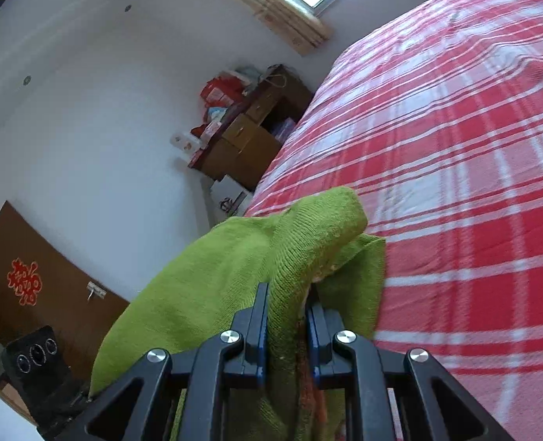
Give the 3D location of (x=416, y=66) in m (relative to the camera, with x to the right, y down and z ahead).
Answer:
(0.236, -0.260, 0.285)

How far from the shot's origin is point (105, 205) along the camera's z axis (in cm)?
150.2

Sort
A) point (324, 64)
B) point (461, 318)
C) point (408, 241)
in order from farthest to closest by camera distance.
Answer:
point (324, 64)
point (408, 241)
point (461, 318)

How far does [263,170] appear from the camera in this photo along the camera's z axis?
63.20 inches

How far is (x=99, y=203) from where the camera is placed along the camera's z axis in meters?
1.479

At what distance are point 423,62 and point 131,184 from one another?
1.907 m

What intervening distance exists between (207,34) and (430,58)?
245.2 cm

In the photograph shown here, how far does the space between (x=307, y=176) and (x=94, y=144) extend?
1.964 m

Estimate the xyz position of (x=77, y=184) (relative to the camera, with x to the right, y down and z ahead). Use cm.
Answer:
(-149.2, -28.8, 139.9)

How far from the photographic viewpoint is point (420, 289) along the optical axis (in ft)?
0.382

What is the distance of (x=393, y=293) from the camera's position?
0.428 feet

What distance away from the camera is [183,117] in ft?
6.323

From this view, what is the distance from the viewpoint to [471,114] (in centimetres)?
14.7

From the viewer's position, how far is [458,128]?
154mm

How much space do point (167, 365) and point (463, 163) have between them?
212 mm

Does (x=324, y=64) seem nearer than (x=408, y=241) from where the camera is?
No

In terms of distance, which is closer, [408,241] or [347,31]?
[408,241]

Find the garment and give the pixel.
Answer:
(243,271)
